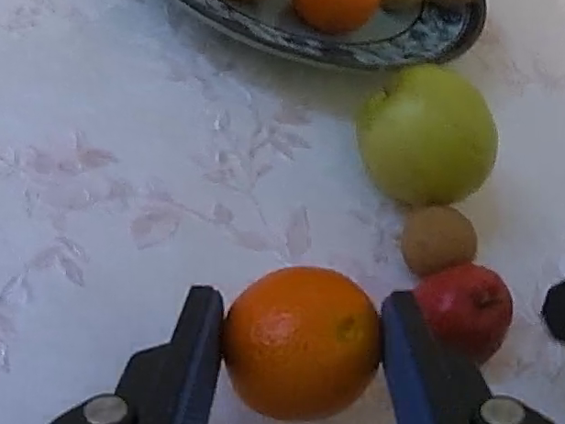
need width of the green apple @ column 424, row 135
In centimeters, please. It measures about 4.3 cm.
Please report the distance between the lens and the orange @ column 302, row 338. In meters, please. I'd say 0.109 m.
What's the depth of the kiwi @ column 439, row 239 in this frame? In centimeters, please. Depth: 16.2 cm.
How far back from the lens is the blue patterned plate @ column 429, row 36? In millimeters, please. Maybe 236 mm.
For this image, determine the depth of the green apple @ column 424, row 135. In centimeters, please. Close to 16.1 cm.
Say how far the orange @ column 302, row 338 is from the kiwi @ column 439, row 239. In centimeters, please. The distance is about 6.8 cm.
